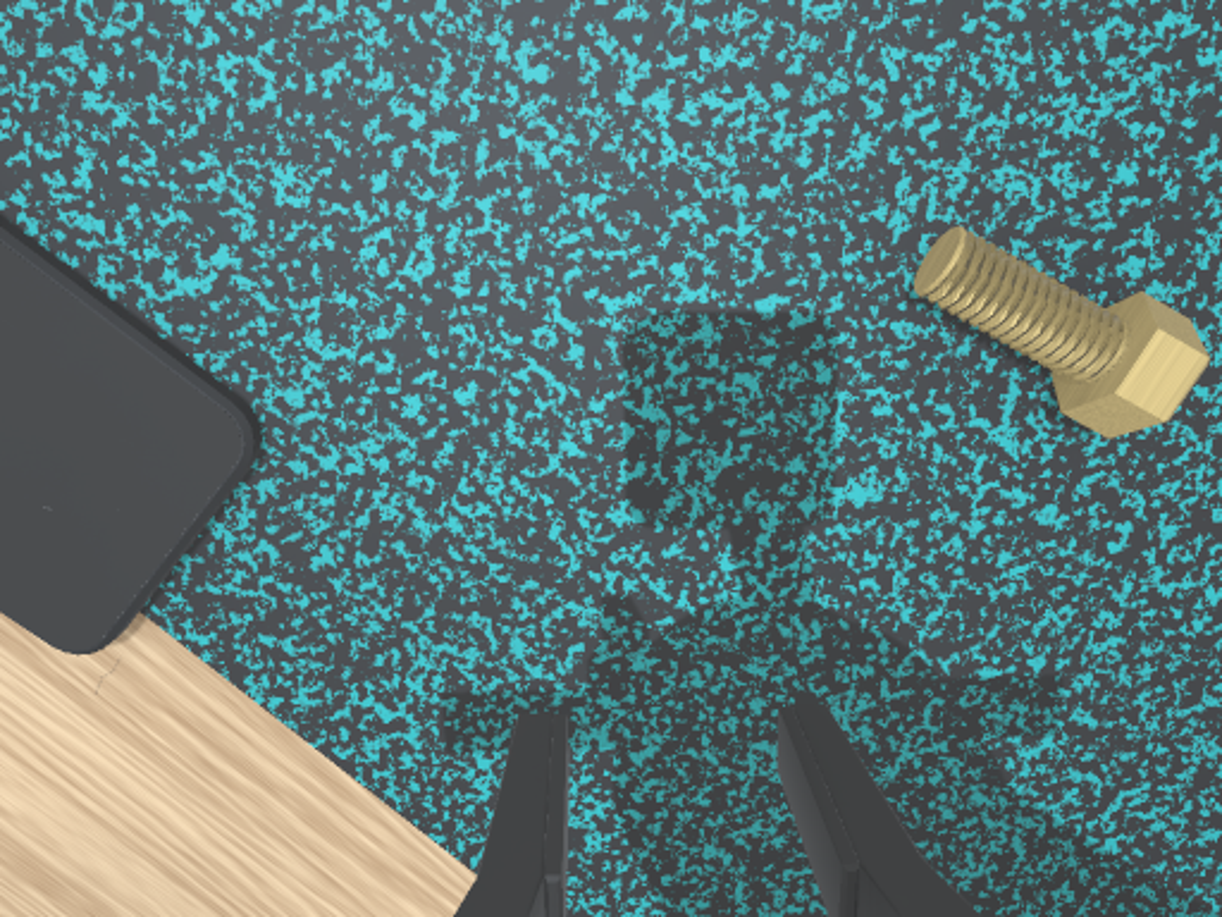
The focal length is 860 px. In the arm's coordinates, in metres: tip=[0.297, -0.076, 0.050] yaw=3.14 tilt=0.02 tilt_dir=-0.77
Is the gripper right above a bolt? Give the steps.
Bolt: at (1070, 335)
Going straight down, the gripper lands at: (641, 522)
Gap right in the image ≈ 0.086 m
Gap up in the image ≈ 0.044 m
Image right, in the arm's axes = (cos(yaw), sin(yaw)) = (cos(3.14), sin(3.14)) = (-1.000, 0.002)
Image up, in the arm's axes = (-sin(yaw), cos(yaw)) = (-0.002, -1.000)
Move = gap right · image right + gap up · image up = 0.086 · (-1.000, 0.002) + 0.044 · (-0.002, -1.000) = (-0.086, -0.044) m
New position = tip + move = (0.297, -0.076) + (-0.086, -0.044) = (0.211, -0.120) m
Length of the move = √((-0.086)² + (-0.044)²) = 0.097 m
Lined up (within 0.02 m)? 0.097 ≥ 0.02, so no
